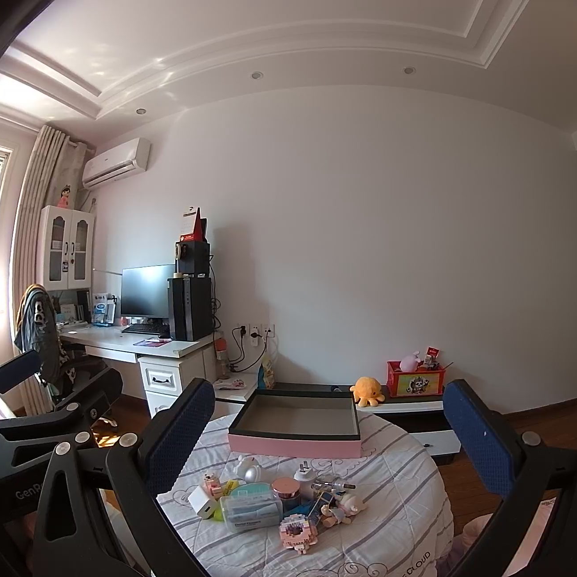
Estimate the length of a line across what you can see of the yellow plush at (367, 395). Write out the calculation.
Physical size ≈ 17.7 cm
Endpoints: (361, 376), (371, 406)
Size in the image = √((371 − 361)² + (406 − 376)²) = 32 px
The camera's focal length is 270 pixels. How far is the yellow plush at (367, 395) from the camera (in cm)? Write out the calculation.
Depth = focal length × physical size / size in the image = 270 × 17.7 / 32 = 149.3 cm
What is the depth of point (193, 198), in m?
1.74
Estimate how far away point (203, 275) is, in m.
1.58
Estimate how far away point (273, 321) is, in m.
1.75
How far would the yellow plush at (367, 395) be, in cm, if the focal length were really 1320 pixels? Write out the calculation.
Depth = focal length × physical size / size in the image = 1320 × 17.7 / 32 = 730.1 cm
